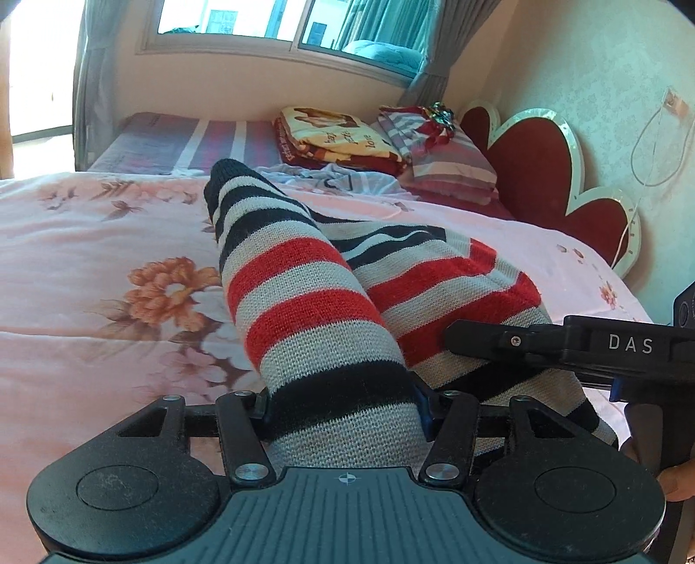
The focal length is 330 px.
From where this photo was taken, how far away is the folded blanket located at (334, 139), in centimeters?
121.5
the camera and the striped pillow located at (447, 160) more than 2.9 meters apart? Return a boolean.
false
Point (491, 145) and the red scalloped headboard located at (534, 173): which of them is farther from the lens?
point (491, 145)
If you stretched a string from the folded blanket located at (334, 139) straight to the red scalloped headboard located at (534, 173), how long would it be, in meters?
0.980
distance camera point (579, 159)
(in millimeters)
1078
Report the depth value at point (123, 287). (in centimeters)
26.1
